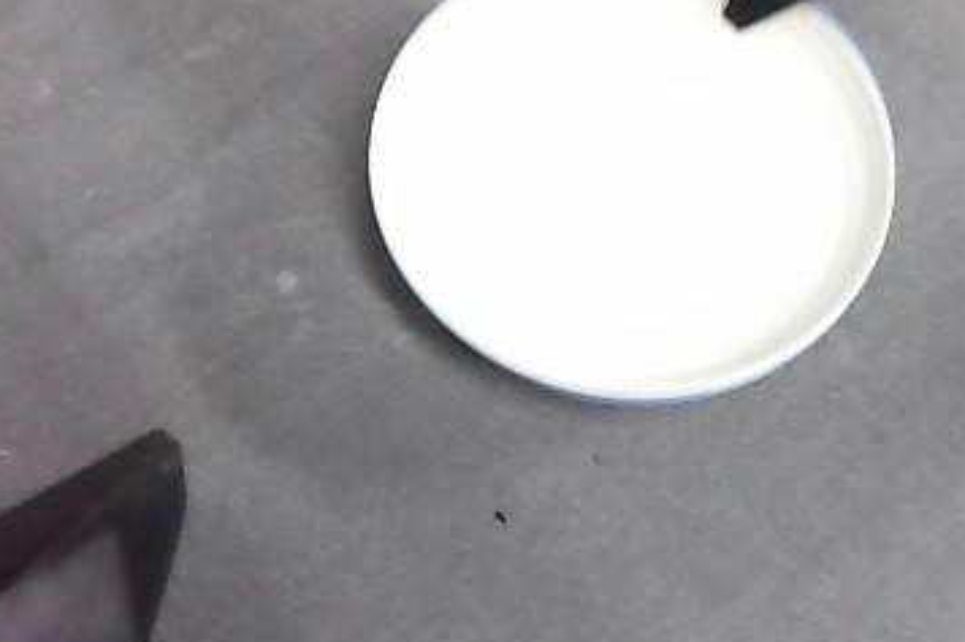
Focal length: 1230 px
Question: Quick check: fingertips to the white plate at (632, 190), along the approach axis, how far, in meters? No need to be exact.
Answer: Roughly 0.39 m.

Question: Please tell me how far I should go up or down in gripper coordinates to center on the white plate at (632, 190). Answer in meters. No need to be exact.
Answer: Down 0.13 m.

